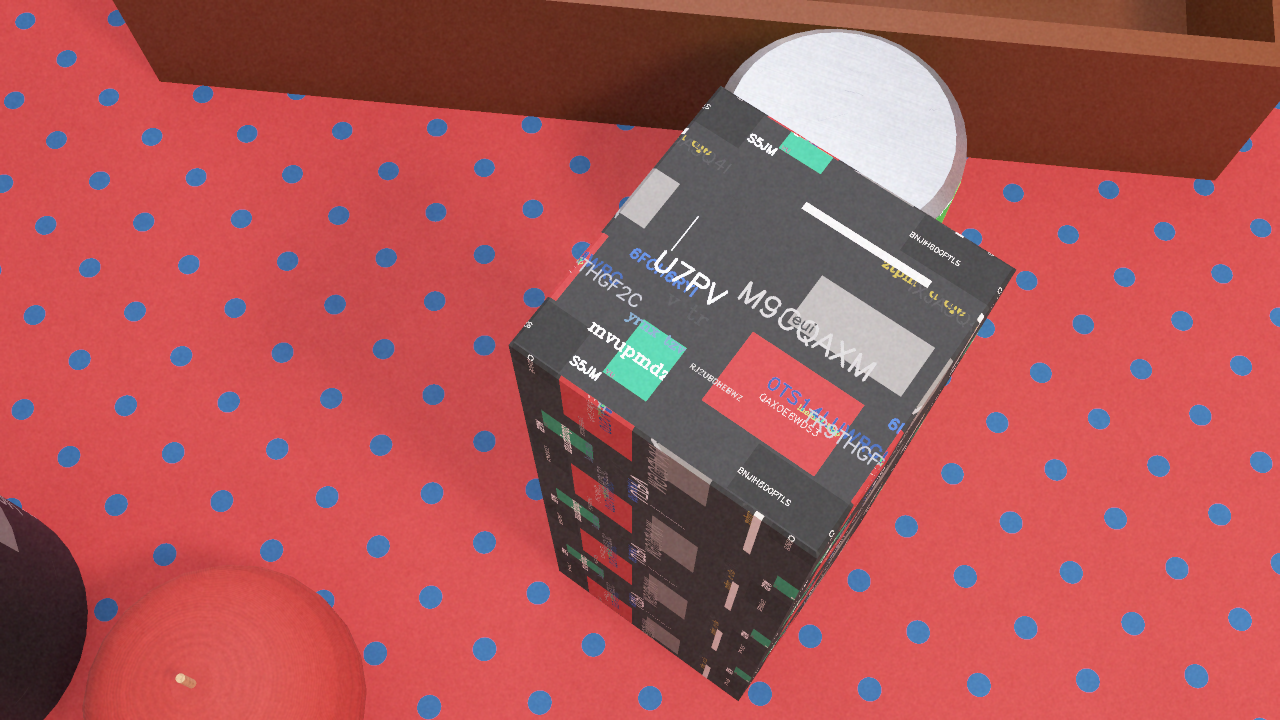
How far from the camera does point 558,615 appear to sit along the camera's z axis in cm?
46.0

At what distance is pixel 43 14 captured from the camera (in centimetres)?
54.3

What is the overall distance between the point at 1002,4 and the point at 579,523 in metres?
0.294

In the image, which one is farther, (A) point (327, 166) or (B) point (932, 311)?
(A) point (327, 166)

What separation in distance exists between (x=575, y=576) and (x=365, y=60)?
20.1 cm

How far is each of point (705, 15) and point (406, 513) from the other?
19.4cm

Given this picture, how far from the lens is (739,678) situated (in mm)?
414

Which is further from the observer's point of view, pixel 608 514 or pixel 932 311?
pixel 608 514

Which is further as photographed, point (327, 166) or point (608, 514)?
point (327, 166)

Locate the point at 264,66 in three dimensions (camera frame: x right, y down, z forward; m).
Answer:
(-0.139, -0.108, 0.514)

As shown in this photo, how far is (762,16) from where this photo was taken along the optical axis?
456mm

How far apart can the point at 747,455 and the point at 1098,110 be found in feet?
0.918

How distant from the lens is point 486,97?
1.701 ft

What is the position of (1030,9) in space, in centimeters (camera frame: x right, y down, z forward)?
(15.2, -13.6, 54.3)

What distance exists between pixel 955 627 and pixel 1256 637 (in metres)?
0.099

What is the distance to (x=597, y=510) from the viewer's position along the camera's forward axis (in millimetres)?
347

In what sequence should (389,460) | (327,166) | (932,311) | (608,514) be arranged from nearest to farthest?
(932,311) → (608,514) → (389,460) → (327,166)

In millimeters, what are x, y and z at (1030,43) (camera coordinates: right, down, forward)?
(127, -103, 453)

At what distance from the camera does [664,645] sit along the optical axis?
45.2 centimetres

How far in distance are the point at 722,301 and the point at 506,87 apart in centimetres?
25.9

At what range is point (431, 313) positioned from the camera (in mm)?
499

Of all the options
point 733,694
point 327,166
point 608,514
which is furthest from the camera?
point 327,166

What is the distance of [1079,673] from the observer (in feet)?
1.491
